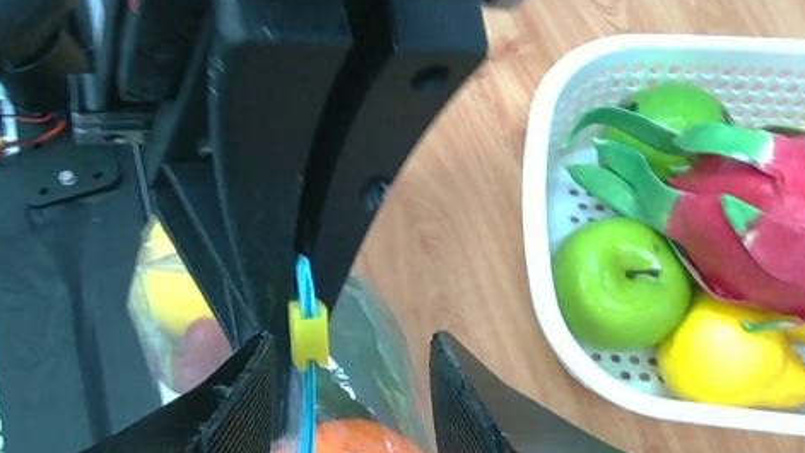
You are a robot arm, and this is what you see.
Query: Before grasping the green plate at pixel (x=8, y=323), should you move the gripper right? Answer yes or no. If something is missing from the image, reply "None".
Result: None
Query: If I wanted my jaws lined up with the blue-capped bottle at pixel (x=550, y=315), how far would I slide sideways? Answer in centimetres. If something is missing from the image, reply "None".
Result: None
